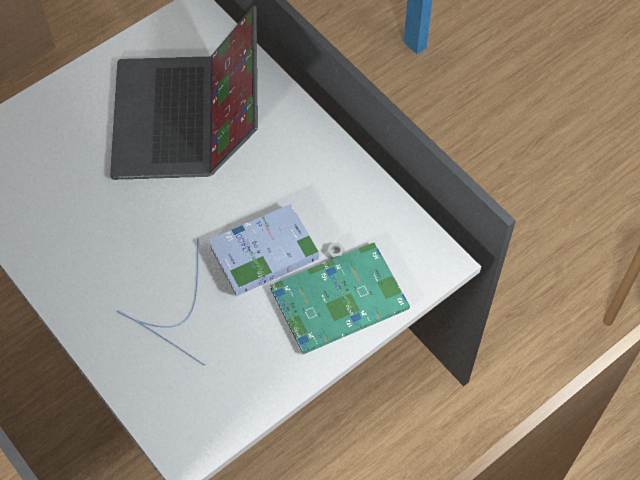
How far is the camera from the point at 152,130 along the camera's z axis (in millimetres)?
2576

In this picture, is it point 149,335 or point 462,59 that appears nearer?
point 149,335

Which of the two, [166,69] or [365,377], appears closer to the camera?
[166,69]

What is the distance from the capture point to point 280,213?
8.023 ft

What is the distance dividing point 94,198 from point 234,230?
328 millimetres

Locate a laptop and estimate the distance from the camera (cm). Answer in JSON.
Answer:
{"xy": [186, 109], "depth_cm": 260.4}

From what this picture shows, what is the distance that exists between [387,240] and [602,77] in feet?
4.677

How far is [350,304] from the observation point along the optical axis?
92.70 inches

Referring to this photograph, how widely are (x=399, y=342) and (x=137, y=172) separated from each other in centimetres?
96.1

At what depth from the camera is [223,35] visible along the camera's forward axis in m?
2.725

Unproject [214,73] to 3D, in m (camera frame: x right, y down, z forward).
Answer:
(-0.242, -0.383, 2.633)

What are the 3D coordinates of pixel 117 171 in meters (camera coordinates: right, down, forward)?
(-0.446, -0.151, 2.522)

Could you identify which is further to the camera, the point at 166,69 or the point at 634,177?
the point at 634,177

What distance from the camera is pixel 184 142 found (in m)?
2.558

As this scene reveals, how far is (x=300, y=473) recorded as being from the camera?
9.645ft

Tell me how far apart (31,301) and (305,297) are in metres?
0.569

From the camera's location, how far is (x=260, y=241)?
241.2 centimetres

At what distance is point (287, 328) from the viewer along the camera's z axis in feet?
7.702
